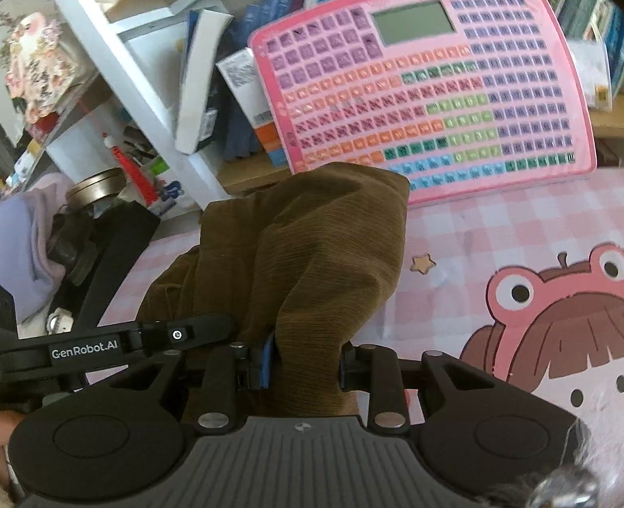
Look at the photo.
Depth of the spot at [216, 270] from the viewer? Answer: Estimated at 16.5 centimeters.
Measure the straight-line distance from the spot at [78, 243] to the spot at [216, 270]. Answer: Best guess: 41.7 centimeters.
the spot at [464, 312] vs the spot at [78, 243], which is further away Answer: It would be the spot at [78, 243].
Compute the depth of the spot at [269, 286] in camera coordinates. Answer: The camera is 13.4 centimeters from the spot at [269, 286].
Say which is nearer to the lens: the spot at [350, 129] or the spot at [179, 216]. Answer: That's the spot at [350, 129].
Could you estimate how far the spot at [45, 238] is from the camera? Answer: It's about 33.9 centimeters away.
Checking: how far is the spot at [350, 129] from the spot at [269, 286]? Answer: That's roughly 18.3 centimeters.
